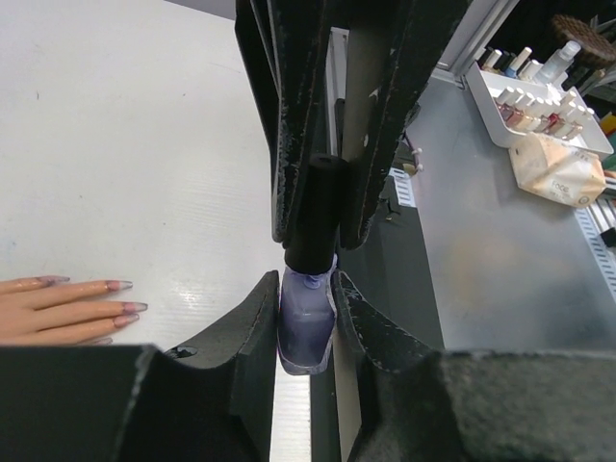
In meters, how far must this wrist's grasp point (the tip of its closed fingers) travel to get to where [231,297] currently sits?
0.271

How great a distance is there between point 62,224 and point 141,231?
0.077 metres

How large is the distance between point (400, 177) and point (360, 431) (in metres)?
0.541

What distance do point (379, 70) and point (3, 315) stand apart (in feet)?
1.168

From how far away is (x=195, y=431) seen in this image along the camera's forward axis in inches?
2.07

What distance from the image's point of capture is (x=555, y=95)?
748 millimetres

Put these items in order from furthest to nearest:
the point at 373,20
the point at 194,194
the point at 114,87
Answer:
the point at 114,87, the point at 194,194, the point at 373,20

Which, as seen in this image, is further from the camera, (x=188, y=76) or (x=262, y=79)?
(x=188, y=76)

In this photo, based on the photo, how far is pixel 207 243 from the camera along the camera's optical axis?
42.7cm

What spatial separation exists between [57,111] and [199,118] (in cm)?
16.9

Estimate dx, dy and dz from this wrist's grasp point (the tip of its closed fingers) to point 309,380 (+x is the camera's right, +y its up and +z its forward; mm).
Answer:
(1, -130, 235)

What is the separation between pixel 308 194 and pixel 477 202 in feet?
1.860

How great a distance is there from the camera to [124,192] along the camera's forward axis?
0.427m

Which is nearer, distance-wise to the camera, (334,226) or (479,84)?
(334,226)

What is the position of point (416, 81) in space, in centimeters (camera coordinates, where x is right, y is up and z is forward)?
(2.5, 3.7, 8.8)

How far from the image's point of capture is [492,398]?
1.23 inches

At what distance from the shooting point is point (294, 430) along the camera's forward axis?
1.167 ft

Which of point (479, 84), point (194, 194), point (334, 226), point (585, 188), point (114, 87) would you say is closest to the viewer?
point (334, 226)

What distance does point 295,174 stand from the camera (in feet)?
0.322

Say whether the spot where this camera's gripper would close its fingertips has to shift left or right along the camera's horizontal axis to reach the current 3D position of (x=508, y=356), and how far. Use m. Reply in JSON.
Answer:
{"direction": "right", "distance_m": 0.020}

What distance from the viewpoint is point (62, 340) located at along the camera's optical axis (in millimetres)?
318

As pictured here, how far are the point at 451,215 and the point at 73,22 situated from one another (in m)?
0.622

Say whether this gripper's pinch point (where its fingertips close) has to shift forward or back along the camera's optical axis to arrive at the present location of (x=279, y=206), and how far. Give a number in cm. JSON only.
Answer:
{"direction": "back", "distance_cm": 4.5}

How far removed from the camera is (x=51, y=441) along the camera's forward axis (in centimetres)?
2.9

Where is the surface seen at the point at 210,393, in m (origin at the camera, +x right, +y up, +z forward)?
(-0.013, -0.020, 0.048)

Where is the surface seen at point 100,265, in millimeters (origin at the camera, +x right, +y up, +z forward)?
(-211, -29, 378)
